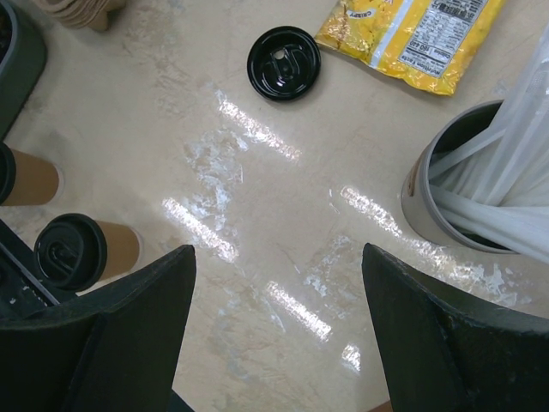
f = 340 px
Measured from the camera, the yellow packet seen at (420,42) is 36.2cm away.
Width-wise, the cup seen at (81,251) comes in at 7.9cm.
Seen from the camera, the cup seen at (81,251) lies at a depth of 35.2cm.
